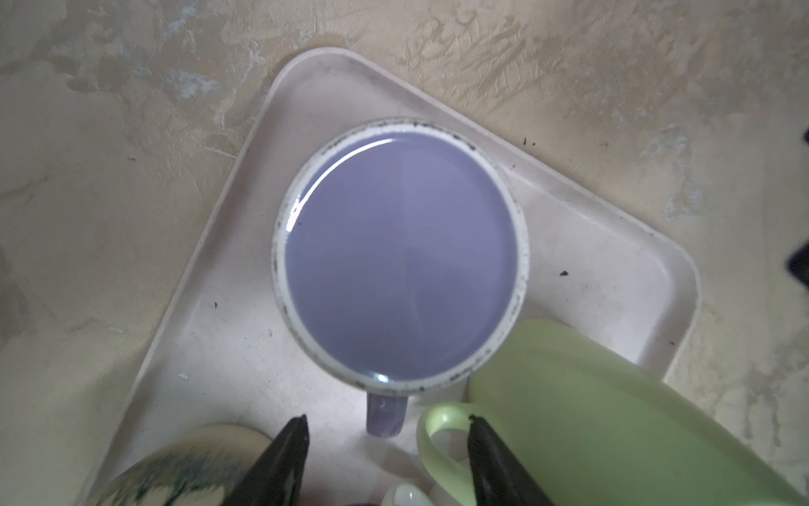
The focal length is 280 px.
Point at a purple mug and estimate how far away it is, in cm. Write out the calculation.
Position in the image: (400, 238)
Opposite edges: (316, 152), (482, 364)
Span in the image = √((482 - 316)² + (364 - 152)²) = 269 px
Real span ≈ 7.2 cm
Depth = focal length × real span / span in the image = 280 × 7.2 / 269 = 7.5 cm
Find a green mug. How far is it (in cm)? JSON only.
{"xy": [608, 438], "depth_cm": 9.3}
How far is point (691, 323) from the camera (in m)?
0.163
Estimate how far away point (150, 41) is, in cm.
15.9
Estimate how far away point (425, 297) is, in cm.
8.2
